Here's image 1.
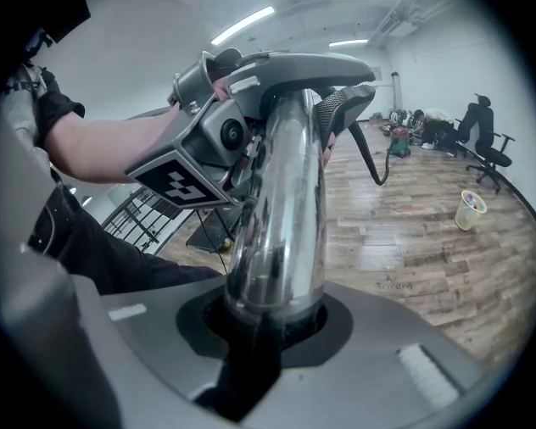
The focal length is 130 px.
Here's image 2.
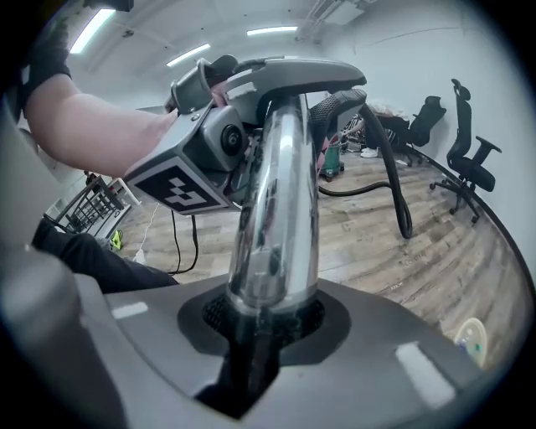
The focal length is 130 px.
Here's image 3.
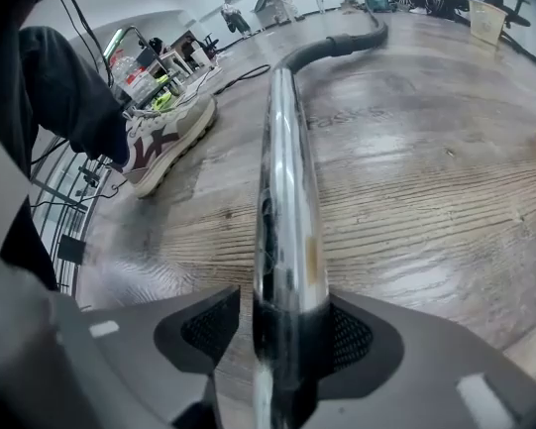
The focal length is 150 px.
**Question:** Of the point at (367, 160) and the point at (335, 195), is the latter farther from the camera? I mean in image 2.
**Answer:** Nope

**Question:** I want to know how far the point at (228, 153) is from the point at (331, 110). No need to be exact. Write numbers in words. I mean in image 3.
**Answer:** Sixteen centimetres

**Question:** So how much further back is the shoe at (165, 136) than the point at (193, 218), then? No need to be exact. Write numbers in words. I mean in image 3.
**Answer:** Six centimetres

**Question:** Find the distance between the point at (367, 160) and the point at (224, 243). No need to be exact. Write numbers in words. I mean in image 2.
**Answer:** One hundred ninety-six centimetres

